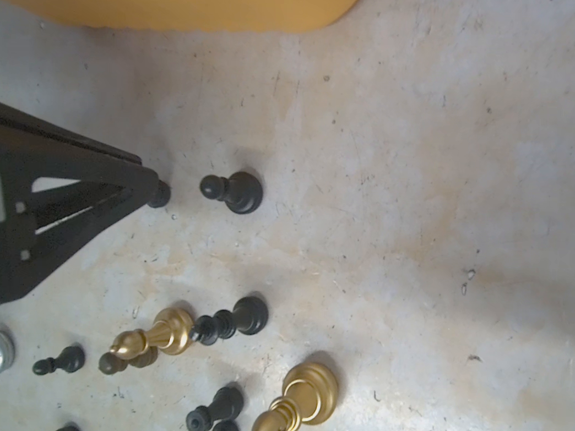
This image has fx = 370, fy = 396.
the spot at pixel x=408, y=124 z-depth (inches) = 6.7
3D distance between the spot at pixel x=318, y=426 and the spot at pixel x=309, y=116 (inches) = 5.9
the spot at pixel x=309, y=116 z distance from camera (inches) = 7.7
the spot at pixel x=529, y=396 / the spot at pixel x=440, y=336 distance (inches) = 1.8
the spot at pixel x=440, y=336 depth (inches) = 6.3
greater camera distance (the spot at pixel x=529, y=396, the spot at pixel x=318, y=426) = spot at pixel x=318, y=426
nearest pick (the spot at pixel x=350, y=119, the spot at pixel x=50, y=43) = spot at pixel x=350, y=119
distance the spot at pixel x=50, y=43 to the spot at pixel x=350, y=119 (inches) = 8.1
